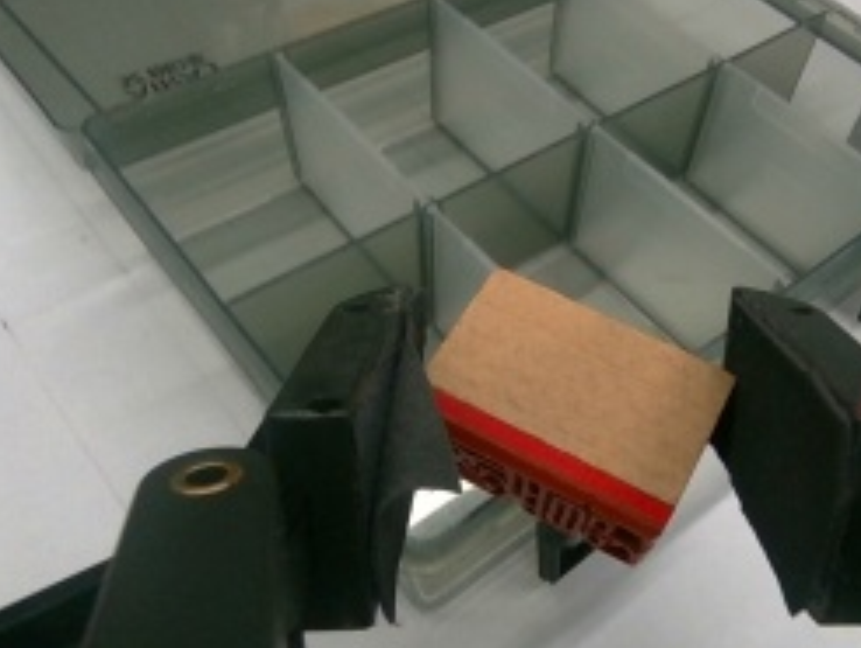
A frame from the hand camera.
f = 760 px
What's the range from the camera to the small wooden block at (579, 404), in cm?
~10.0 centimeters
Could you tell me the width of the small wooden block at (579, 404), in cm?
~3.6 centimeters
